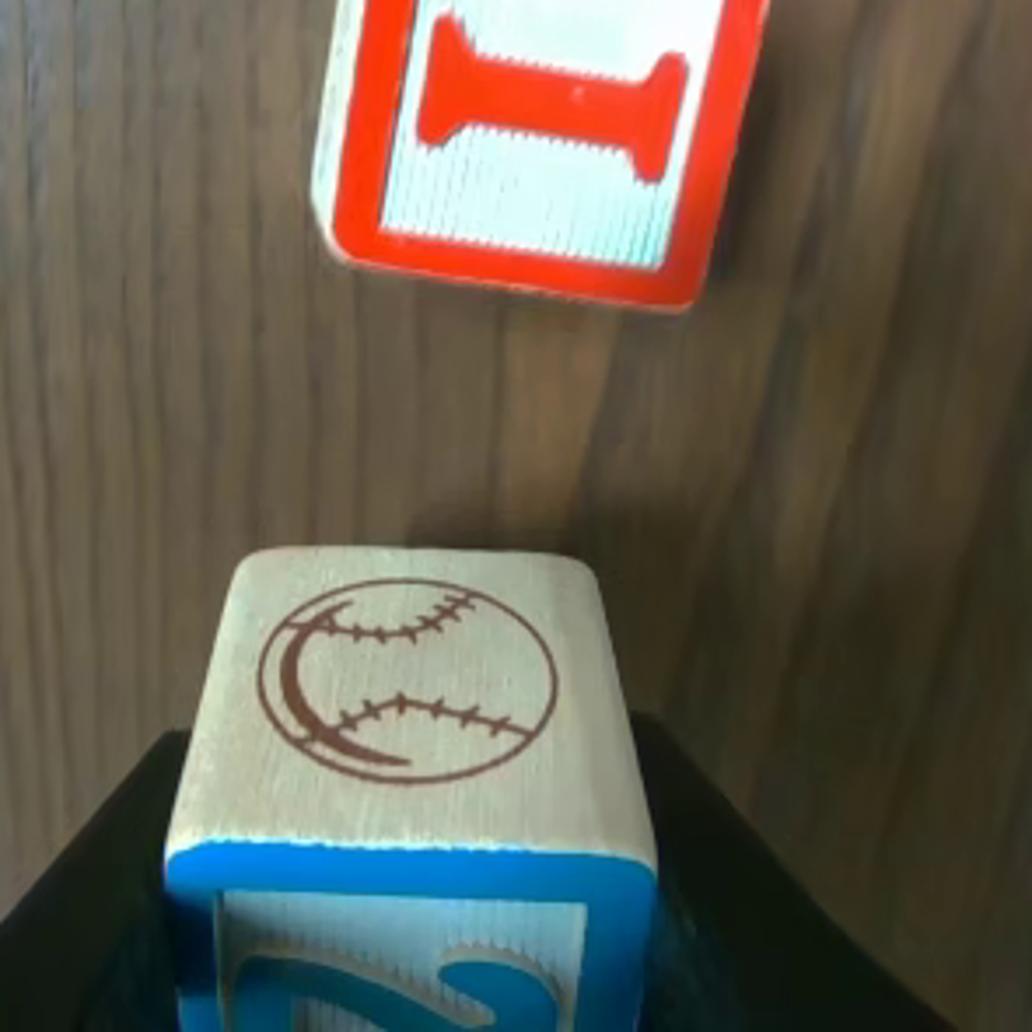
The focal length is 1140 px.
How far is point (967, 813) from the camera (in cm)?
14.8
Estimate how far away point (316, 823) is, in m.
0.07
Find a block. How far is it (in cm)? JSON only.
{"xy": [411, 844], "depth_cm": 6.8}
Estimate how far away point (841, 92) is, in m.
0.12
